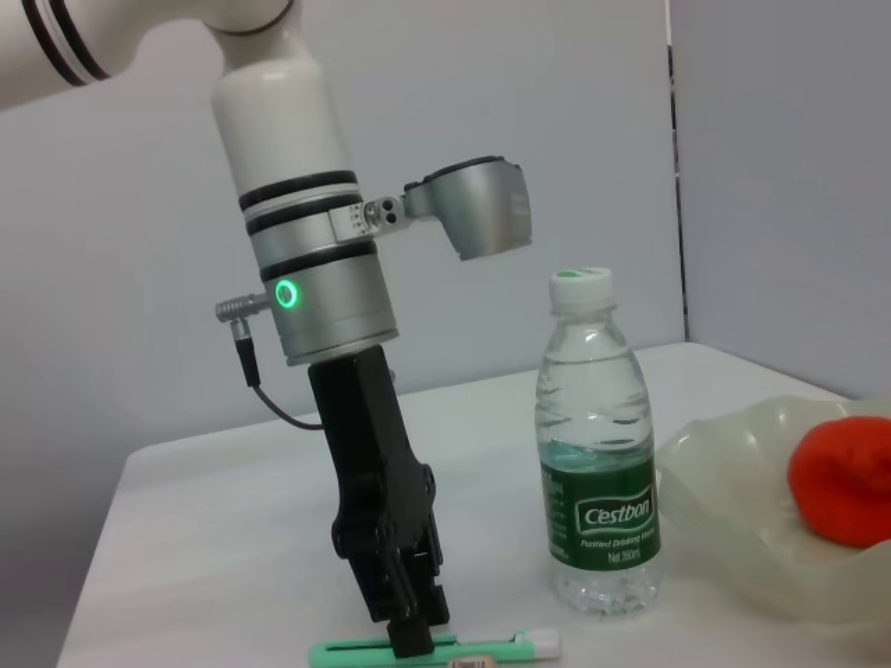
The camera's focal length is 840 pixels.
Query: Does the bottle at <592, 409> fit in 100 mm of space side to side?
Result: Yes
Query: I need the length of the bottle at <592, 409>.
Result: Roughly 181 mm
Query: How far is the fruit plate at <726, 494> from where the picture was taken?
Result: Roughly 519 mm
